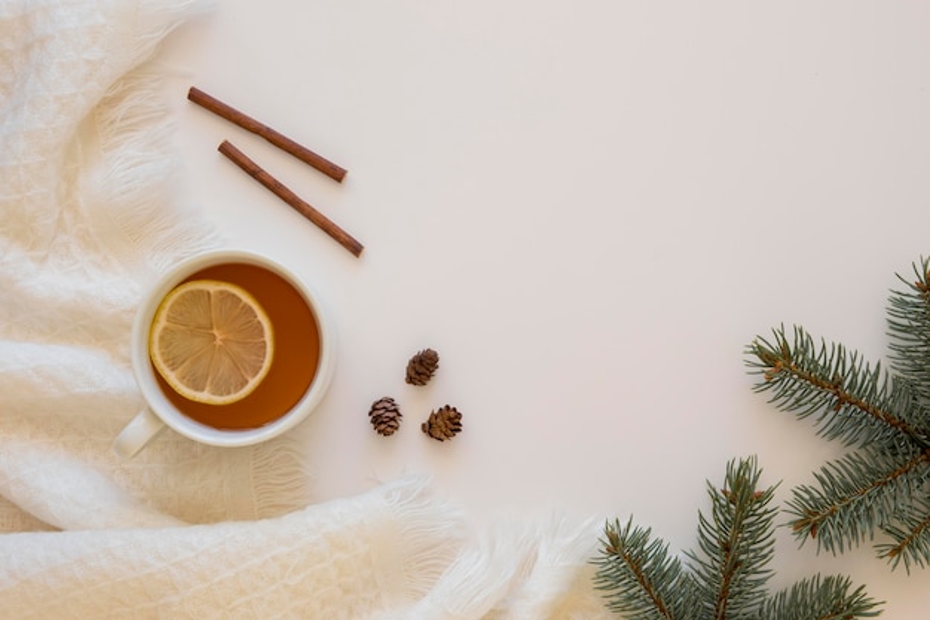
**What's the actual width across the hot tea with lemon @ (233, 345)? Measure in centimeters. Return JSON.**
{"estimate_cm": 7.6}

**Planning a pinch grasp on the lemon slice: how wide is it? Measure in centimeters. Return JSON.**
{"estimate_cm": 5.7}

**Could you tell me the width of the cup rim? Measure in centimeters. Return JSON.**
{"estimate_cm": 9.2}

**need width of the white teacup
Measure in centimeters. Return JSON.**
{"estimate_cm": 8.8}

